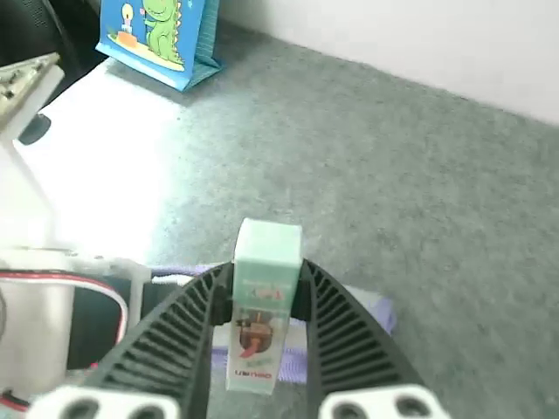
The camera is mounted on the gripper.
Find the distance between the spot at 546,281 and the camera. (Unit: centimeters) Just the number.
Answer: 34.1
Find the distance between the pale green eraser @ 265,332 and the camera. (Unit: centimeters) Just the number.
Answer: 13.0
Find the distance between the spot at 377,238 and the camera. (Unit: centimeters) Just the number.
Answer: 39.5
Find the distance between the spot at 293,86 and the camera. (Unit: centimeters) Just the number.
Answer: 54.2
